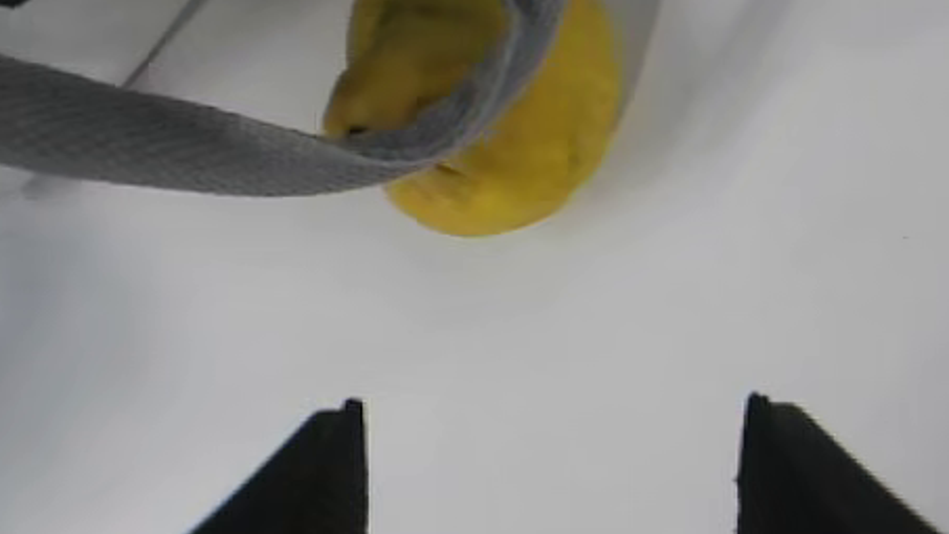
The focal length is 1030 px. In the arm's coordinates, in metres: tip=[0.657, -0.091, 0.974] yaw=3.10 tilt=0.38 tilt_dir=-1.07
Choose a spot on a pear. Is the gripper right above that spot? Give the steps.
Pear: at (512, 149)
Spot straight below the gripper: (653, 287)
Error right in the image ≈ -0.030 m
Error up in the image ≈ 0.038 m
Image right, in the arm's axes = (cos(yaw), sin(yaw)) = (cos(3.10), sin(3.10)) = (-0.999, 0.042)
Image up, in the arm's axes = (-sin(yaw), cos(yaw)) = (-0.042, -0.999)
Move = error right × image right + error up × image up = -0.030 × (-0.999, 0.042) + 0.038 × (-0.042, -0.999) = (0.028, -0.039) m
Goal = tip + move = (0.657, -0.091) + (0.028, -0.039) = (0.685, -0.130) m
Distance to move = √(0.028² + (-0.039)²) = 0.048 m
Lined up (within 0.02 m)? 0.048 ≥ 0.02, so no
